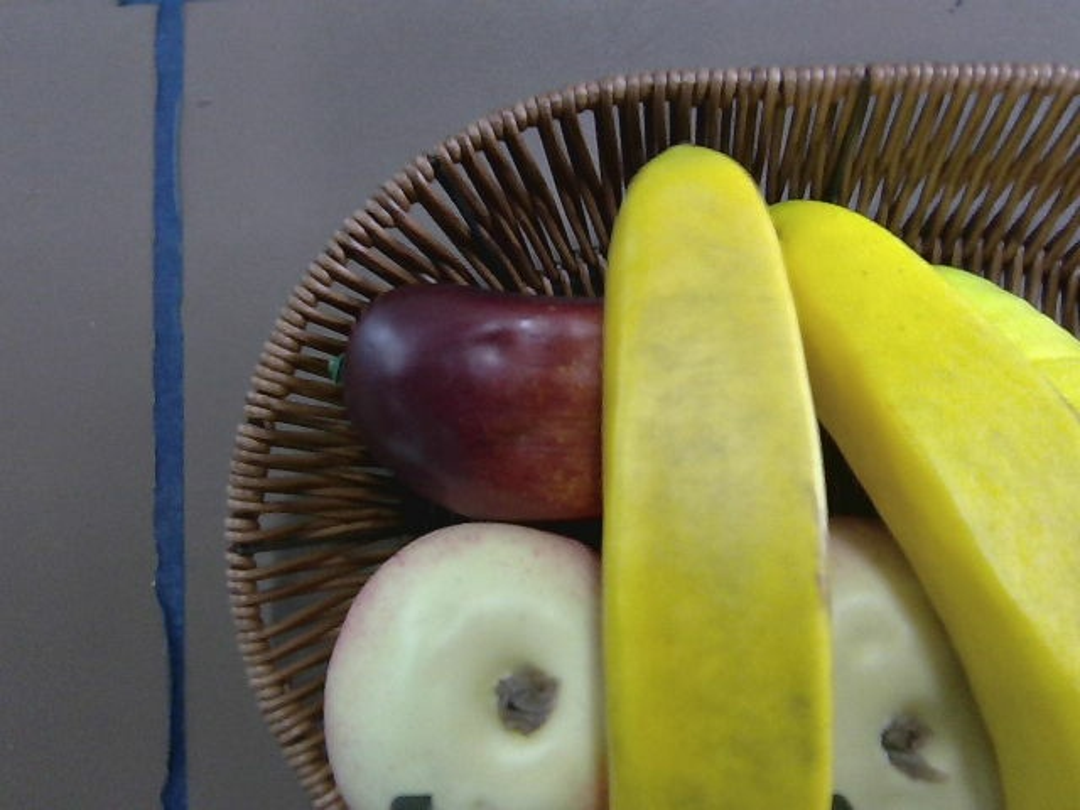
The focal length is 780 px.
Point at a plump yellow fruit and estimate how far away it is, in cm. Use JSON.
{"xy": [718, 682], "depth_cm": 12.8}
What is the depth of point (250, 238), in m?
0.245
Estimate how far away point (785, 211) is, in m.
0.194
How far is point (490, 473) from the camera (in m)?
0.181
